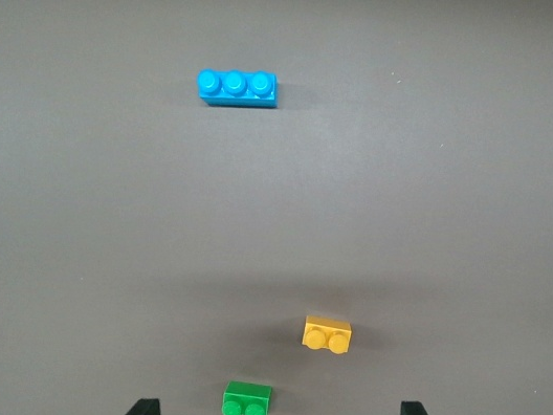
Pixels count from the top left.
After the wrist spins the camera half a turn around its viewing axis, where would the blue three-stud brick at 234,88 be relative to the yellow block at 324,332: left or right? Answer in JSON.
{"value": "right"}
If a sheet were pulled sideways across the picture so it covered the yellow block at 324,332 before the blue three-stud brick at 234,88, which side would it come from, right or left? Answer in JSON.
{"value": "right"}
